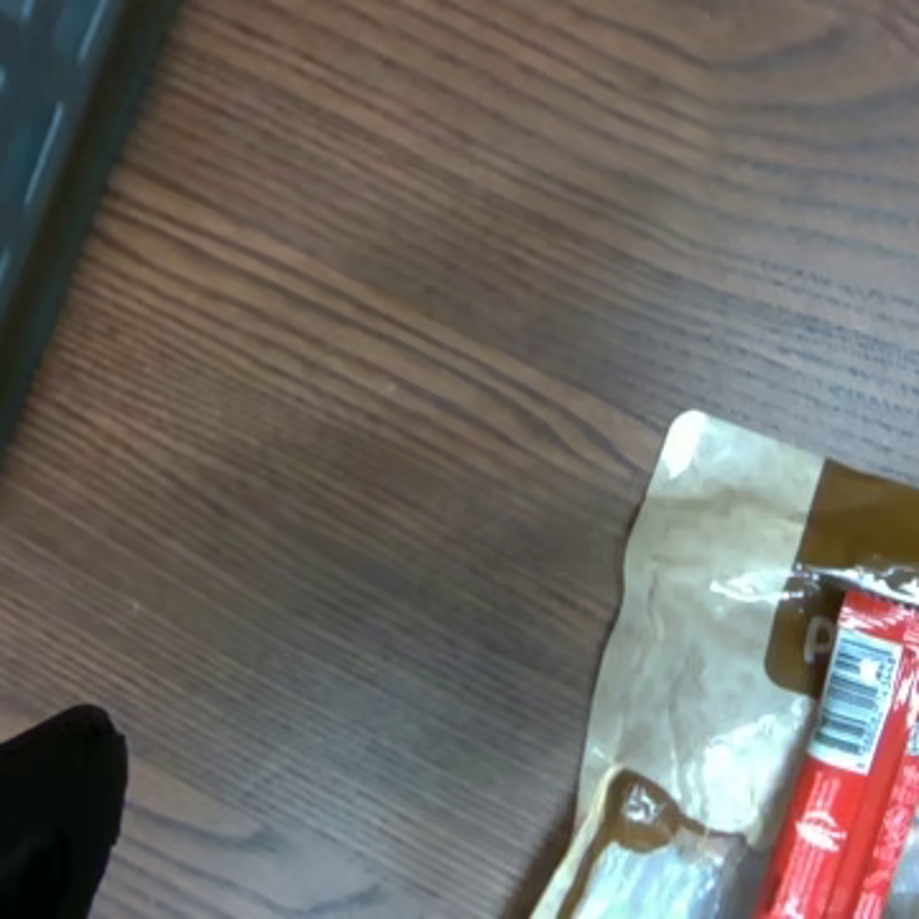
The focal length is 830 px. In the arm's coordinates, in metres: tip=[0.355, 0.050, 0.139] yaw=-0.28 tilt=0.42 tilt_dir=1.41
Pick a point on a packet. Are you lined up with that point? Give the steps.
Packet: at (769, 532)
Where the gripper would land: (571, 556)
Error right in the image: about 0.057 m
Error up in the image: about 0.008 m
Image right, in the arm's axes = (cos(yaw), sin(yaw)) = (cos(-0.28), sin(-0.28)) = (0.961, -0.276)
Image up, in the arm's axes = (-sin(yaw), cos(yaw)) = (0.276, 0.961)
Move = error right * image right + error up * image up = 0.057 * (0.961, -0.276) + 0.008 * (0.276, 0.961) = (0.057, -0.008) m
New position = tip + move = (0.355, 0.050) + (0.057, -0.008) = (0.412, 0.042) m
Length of the move = sqrt(0.057^2 + (-0.008)^2) = 0.058 m
Lined up (within 0.02 m)? 0.058 >= 0.02, so no
